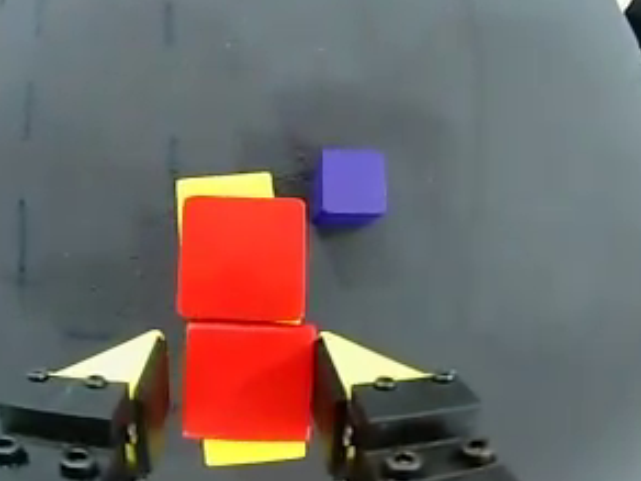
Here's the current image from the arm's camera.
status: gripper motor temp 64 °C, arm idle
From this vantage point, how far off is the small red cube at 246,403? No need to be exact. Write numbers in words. one hundred three millimetres
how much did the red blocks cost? Can't tell the price of the red blocks from a photo.
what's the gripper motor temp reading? The gripper motor is at 64 °C.
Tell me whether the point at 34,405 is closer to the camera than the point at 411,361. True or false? true
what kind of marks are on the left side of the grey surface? short dark vertical lines
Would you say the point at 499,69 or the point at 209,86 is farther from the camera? the point at 499,69
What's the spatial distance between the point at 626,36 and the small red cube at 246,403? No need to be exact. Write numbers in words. four hundred sixteen millimetres
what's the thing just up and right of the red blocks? a purple cube
